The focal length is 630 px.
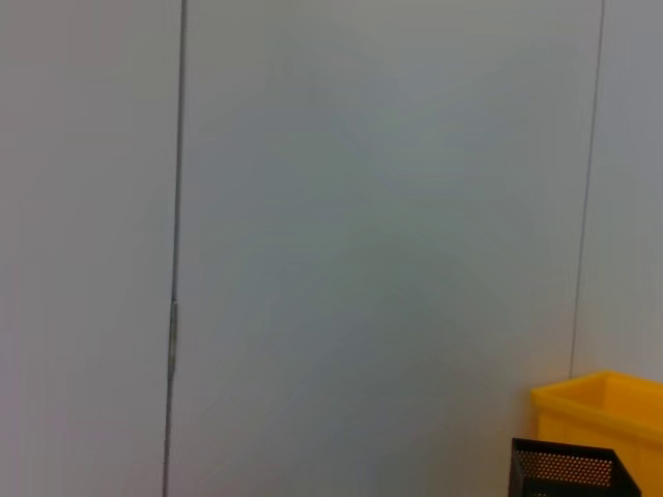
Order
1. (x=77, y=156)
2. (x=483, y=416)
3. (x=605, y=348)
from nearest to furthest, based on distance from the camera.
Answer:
1. (x=77, y=156)
2. (x=483, y=416)
3. (x=605, y=348)

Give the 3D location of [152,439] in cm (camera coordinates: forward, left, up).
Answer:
(38.1, 10.3, -11.3)

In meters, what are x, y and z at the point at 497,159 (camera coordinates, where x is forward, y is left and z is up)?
(0.524, -0.143, 0.076)

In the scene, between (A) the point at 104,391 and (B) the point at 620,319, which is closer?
(A) the point at 104,391

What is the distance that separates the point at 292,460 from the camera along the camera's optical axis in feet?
1.434

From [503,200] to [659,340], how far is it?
314mm

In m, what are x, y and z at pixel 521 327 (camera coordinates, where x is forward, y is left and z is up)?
(0.563, -0.175, -0.068)

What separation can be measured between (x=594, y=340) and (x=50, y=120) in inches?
20.87

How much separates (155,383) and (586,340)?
1.419ft

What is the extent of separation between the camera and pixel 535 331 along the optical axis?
1.886 feet

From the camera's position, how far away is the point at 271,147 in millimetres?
405

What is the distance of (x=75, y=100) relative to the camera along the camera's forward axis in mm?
339

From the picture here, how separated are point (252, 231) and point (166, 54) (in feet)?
0.382

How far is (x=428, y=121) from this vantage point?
1.562 ft

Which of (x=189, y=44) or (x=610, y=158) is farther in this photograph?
(x=610, y=158)

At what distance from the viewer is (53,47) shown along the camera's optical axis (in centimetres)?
33.1

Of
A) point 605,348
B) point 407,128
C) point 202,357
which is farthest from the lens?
point 605,348

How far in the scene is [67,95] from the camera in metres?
0.337

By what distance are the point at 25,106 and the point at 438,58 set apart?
0.954 ft

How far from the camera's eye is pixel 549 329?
58.7 centimetres

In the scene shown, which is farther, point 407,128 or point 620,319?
point 620,319

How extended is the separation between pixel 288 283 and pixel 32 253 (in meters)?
0.157

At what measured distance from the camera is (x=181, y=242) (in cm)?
37.8
